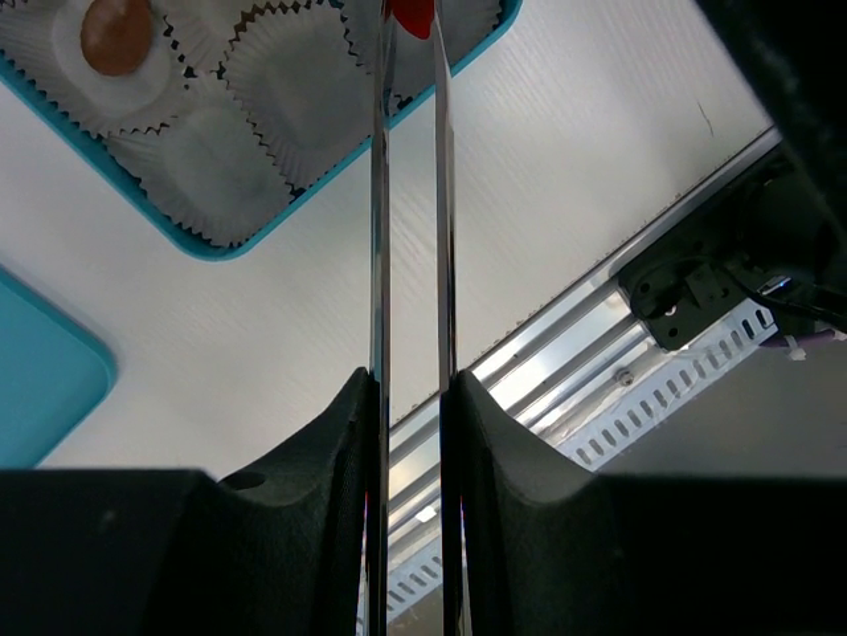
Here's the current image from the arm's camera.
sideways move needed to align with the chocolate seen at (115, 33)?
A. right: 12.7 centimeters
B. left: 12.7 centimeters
B
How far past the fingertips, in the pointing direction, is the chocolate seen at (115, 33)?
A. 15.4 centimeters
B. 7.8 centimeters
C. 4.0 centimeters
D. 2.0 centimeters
A
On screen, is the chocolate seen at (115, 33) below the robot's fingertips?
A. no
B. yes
A
